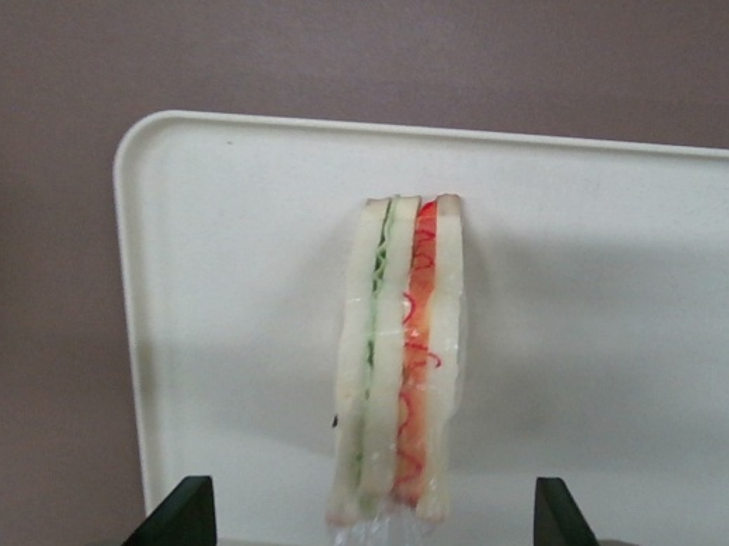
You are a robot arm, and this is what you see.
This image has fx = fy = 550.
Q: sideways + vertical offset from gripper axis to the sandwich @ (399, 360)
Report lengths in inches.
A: right 0.2 in / up 0.9 in
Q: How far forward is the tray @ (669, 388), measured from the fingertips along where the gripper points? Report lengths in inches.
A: 4.7 in
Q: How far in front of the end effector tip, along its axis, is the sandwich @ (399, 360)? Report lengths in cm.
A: 5.6 cm
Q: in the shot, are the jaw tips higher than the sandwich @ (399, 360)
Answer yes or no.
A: no
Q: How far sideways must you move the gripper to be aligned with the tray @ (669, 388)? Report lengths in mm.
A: right 143 mm
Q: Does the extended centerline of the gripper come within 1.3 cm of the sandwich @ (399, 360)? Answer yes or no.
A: no
